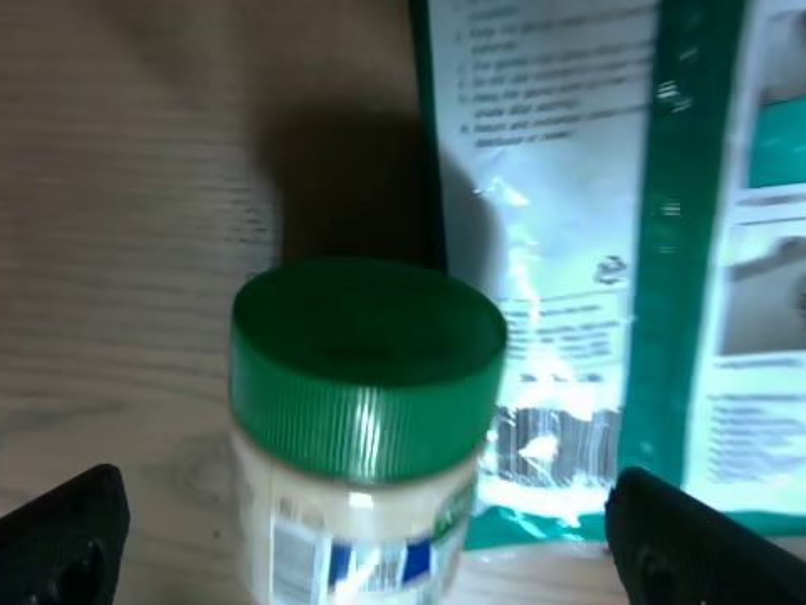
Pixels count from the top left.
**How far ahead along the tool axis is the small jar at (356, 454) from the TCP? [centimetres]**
Something like 1.4cm.

